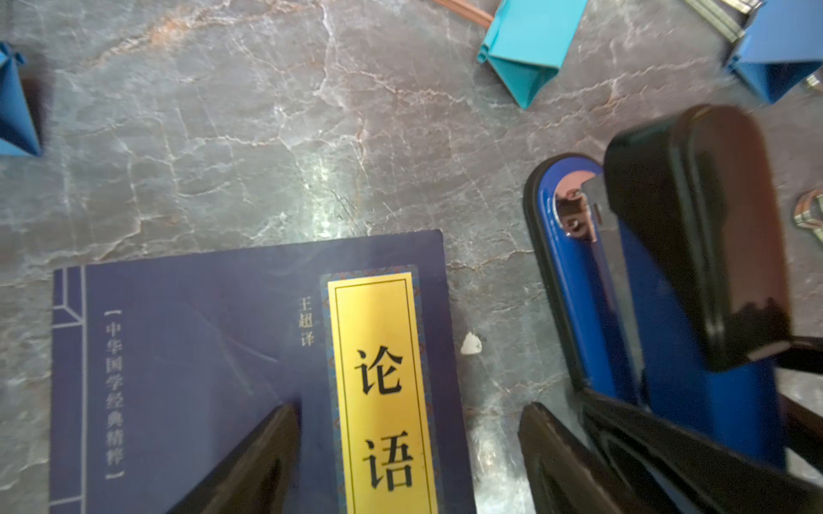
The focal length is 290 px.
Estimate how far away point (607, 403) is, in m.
0.10
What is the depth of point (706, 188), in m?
0.07
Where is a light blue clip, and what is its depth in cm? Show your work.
Position in the image: (533, 29)
Edge pixels: (489, 27), (564, 58)
Apparent size = √((564 - 489)² + (58 - 27)²) = 81 px
Real size ≈ 3.1 cm
Distance from the camera = focal length × real size / apparent size = 290 × 3.1 / 81 = 11.1 cm
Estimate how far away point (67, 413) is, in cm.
9.5
